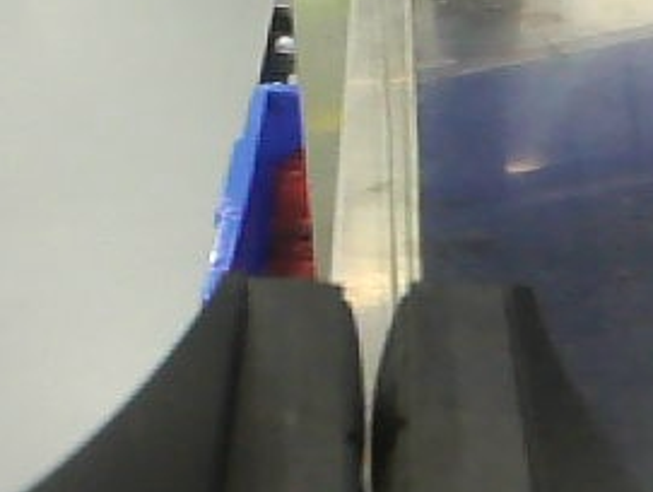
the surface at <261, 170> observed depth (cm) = 97
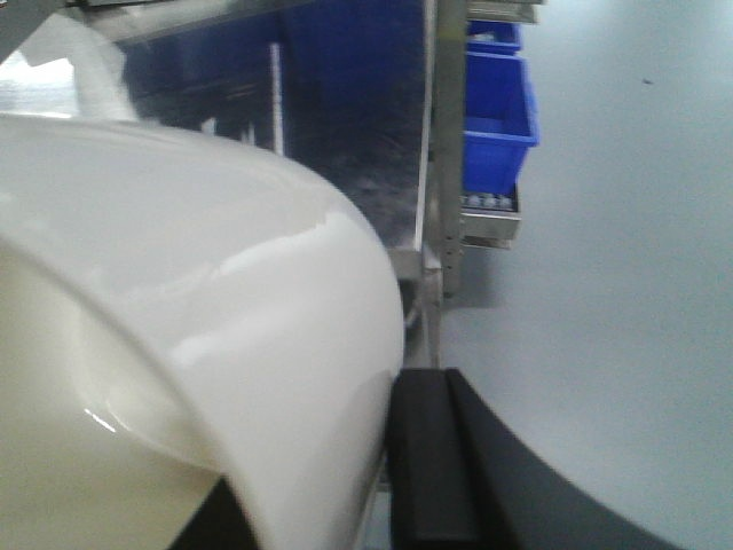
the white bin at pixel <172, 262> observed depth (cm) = 8
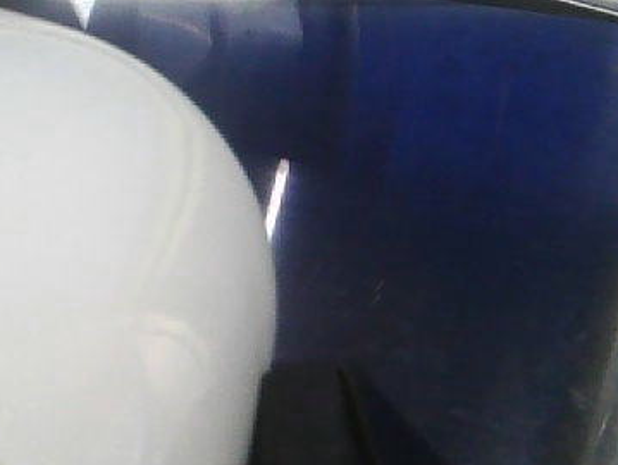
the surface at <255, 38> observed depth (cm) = 52
